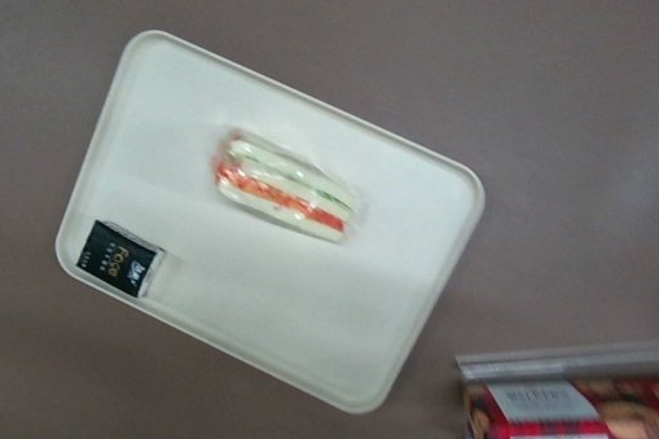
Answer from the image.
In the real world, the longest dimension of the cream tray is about 15.2 in.
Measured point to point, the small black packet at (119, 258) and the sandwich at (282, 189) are 7.3 in apart.
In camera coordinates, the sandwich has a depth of 17.2 in.
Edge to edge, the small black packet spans 1.9 in.
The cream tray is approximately 10.7 in in width.
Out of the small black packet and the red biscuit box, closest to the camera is the red biscuit box.
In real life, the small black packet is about 2.8 in long.
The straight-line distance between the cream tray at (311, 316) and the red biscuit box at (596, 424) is 10.4 in.
